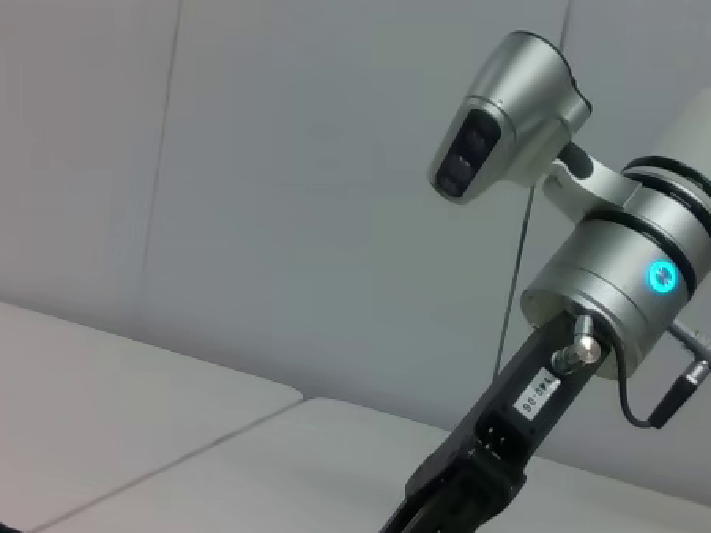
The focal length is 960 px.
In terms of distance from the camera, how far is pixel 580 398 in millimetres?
860

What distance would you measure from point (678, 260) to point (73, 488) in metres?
0.40

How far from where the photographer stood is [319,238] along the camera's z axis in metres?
0.92

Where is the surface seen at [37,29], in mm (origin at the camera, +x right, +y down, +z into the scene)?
(-325, -243, 987)

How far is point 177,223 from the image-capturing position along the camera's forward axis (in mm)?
965

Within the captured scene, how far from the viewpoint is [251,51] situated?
36.31 inches

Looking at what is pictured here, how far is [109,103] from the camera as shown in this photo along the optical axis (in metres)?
0.97

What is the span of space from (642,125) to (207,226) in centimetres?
42.3

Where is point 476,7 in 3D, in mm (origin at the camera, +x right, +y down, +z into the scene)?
(108, -231, 854)

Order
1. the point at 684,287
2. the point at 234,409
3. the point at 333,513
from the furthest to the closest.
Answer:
the point at 234,409
the point at 333,513
the point at 684,287

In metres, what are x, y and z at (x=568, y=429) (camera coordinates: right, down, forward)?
(0.190, 0.146, 0.863)

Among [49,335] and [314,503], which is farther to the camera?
[49,335]

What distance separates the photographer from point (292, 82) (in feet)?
3.00

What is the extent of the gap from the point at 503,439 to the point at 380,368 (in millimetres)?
499

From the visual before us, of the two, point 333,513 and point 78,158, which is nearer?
point 333,513

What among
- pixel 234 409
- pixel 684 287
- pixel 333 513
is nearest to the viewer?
pixel 684 287

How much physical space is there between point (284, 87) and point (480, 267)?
253 millimetres

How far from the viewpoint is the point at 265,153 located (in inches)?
36.56

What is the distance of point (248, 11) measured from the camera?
3.016ft

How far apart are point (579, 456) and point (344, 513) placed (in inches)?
11.44

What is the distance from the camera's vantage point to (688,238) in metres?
0.46

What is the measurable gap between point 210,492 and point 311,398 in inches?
11.62

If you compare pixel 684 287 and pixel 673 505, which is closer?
pixel 684 287
